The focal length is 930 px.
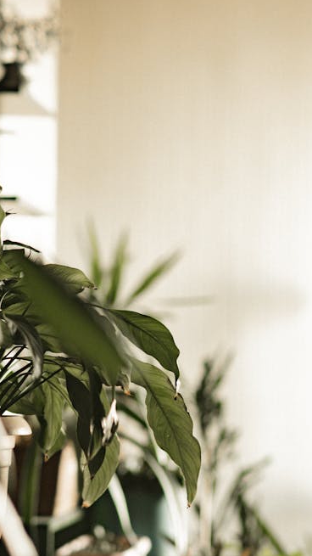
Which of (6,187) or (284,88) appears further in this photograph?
(284,88)

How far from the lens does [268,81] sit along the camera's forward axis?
13.9ft

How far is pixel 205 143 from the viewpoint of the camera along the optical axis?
425 cm

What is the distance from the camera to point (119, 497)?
3.00 metres

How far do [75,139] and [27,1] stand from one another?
2.48ft

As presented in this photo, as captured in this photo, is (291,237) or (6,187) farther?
(291,237)

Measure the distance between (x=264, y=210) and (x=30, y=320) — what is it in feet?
10.5

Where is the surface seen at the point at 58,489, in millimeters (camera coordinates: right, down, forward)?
(-310, 668, 2949)

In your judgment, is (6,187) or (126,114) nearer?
(6,187)

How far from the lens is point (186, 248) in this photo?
4.21m

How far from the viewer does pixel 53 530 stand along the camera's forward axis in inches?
120

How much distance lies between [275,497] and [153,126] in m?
1.74

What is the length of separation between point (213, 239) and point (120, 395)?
1129mm

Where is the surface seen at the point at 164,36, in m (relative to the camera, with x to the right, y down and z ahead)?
(0.04, -1.11, 4.29)

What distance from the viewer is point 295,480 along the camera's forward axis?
4056mm

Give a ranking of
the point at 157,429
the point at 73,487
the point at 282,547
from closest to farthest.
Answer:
the point at 157,429, the point at 73,487, the point at 282,547

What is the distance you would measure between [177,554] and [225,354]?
3.27 ft

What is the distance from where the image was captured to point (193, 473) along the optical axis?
1.11 meters

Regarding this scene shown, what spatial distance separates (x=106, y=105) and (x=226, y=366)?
4.35 ft

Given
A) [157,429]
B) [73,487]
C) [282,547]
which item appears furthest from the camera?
[282,547]

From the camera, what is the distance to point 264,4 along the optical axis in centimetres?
425

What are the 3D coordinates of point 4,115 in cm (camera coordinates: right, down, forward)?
(-54, -58, 332)

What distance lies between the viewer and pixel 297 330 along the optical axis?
13.5 feet
